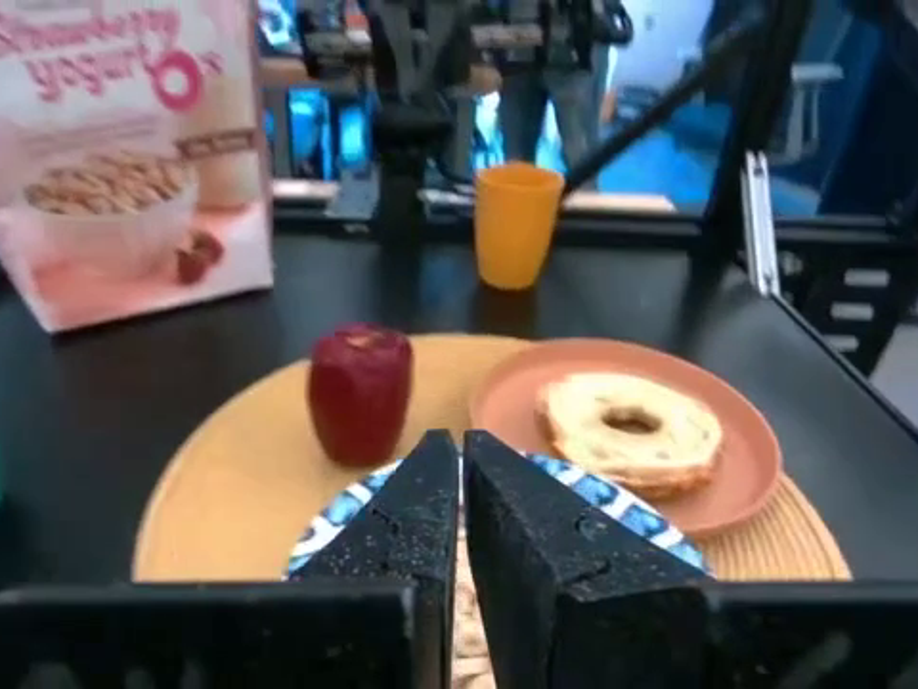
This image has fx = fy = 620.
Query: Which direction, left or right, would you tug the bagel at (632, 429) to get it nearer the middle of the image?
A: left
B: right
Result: A
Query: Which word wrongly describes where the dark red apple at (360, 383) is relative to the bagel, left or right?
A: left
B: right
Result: B
